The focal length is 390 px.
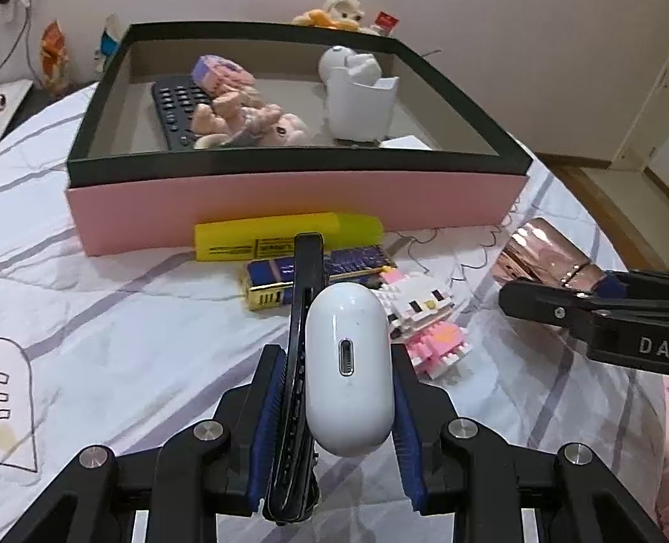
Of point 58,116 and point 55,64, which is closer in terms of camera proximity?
point 58,116

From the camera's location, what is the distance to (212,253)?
0.190 metres

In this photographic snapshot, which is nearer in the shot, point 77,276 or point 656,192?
point 77,276

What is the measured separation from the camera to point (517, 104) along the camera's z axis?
1656 mm

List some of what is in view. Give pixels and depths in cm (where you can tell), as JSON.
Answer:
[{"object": "white holder", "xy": [359, 100], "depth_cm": 26.4}, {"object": "blue-gold box", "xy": [277, 276], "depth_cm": 18.4}, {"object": "pink block-built cat", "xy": [422, 314], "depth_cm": 17.4}, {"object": "black hair clip", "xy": [299, 377]}, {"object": "keyboard", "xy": [179, 109], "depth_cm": 25.0}, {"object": "yellow highlighter", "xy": [287, 235]}]

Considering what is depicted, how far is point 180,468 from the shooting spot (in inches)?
2.50

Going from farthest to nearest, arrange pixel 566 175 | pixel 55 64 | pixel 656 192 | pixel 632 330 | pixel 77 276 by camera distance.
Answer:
pixel 656 192 > pixel 566 175 > pixel 55 64 > pixel 77 276 > pixel 632 330

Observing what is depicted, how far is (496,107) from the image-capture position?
162.8cm

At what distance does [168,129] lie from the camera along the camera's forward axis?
0.774ft

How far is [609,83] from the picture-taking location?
5.721 ft

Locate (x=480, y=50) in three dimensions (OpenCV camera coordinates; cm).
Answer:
(60.9, -90.7, 134.3)

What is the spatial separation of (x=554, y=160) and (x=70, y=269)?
8.530ft

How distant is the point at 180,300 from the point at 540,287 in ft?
0.566

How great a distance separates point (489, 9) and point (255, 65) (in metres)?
1.372

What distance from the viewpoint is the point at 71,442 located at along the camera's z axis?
0.117 meters

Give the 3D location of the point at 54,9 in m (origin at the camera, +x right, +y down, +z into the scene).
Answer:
(-0.782, -0.719, 0.682)

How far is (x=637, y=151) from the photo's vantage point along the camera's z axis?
97.97 inches

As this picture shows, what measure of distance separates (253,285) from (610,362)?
0.157m
